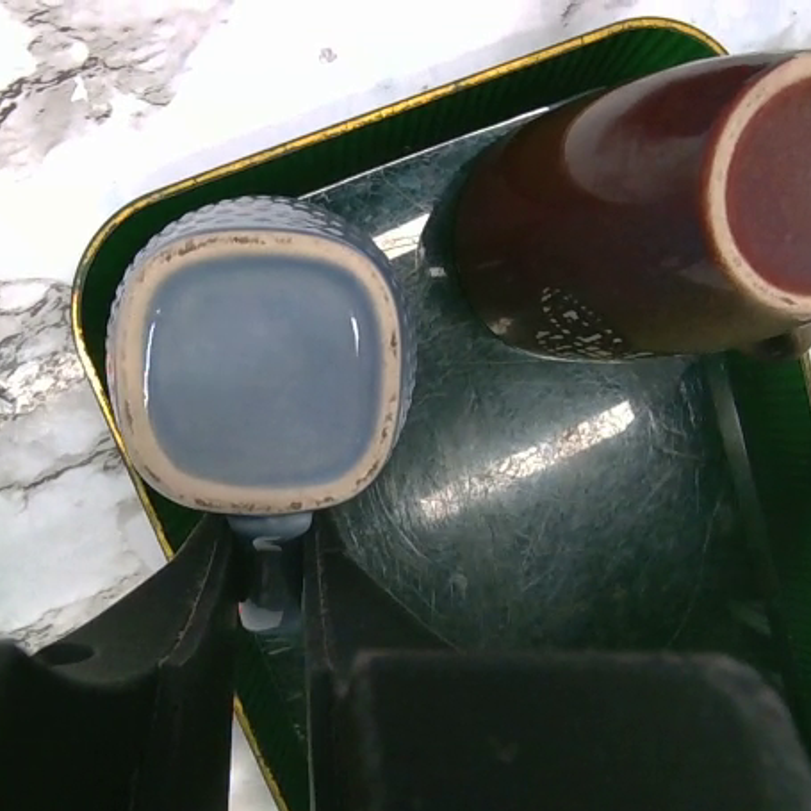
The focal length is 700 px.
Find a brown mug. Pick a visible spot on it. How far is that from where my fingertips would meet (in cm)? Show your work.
Where the fingertips would meet: at (274, 524), depth ≈ 14.9 cm
Brown mug: at (678, 212), depth ≈ 11.7 cm
Ahead = object depth - fingertip depth = 11.7 - 14.9 = -3.2 cm
Right of the fingertips ≈ 6.9 cm
Down from the fingertips ≈ -5.6 cm
Distance = √(ahead² + right² + down²) = √((-3.2)² + 6.9² + (-5.6)²) = 9.4 cm
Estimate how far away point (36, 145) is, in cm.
18.2
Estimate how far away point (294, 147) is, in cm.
16.7
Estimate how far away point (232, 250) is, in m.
0.099
